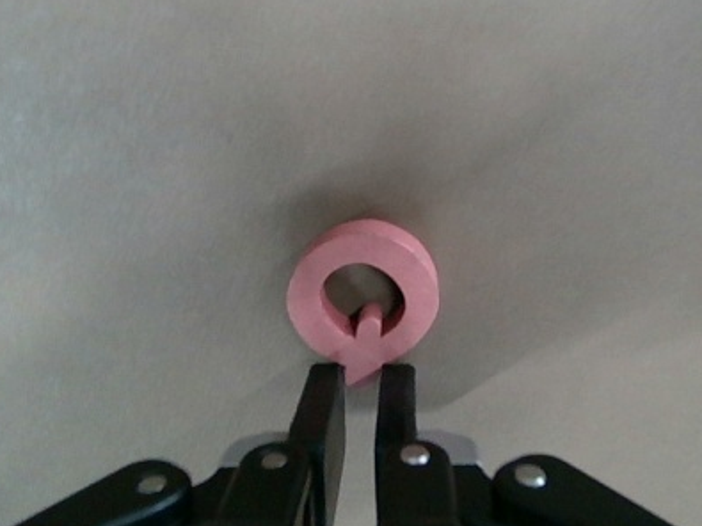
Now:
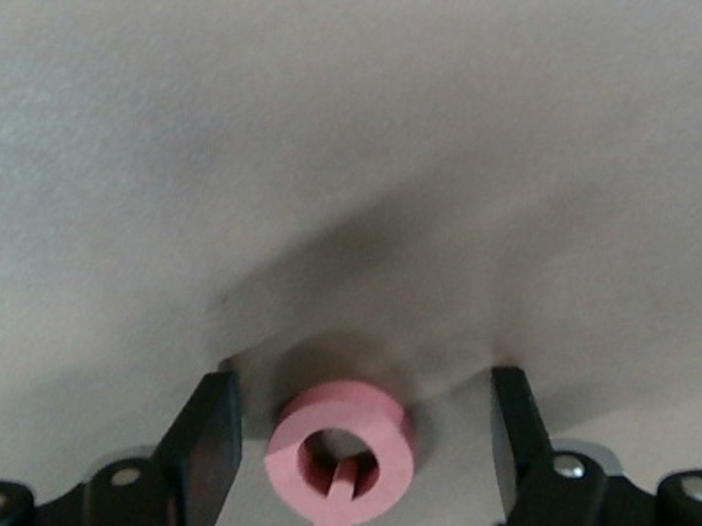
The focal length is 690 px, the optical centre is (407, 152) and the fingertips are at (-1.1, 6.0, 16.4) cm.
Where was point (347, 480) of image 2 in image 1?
[374, 318]
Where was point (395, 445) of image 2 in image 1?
[417, 274]
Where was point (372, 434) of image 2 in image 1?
[392, 266]
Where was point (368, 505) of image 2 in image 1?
[398, 339]
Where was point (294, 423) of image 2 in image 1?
[311, 265]
